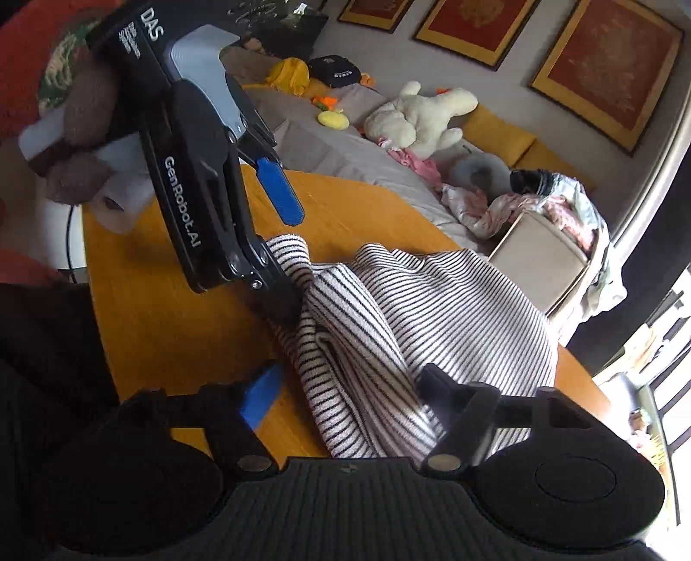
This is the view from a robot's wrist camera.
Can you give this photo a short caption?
Gripper folding striped fabric on a table
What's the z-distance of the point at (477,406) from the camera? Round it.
About 8 centimetres
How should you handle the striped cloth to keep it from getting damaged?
Pinch it gently by an edge and move it slowly, so that it doesn't get snagged or stretched.
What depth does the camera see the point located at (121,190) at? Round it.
About 13 centimetres
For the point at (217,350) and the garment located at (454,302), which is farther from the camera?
The garment located at (454,302)
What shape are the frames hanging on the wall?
The frames on the wall are rectangular.
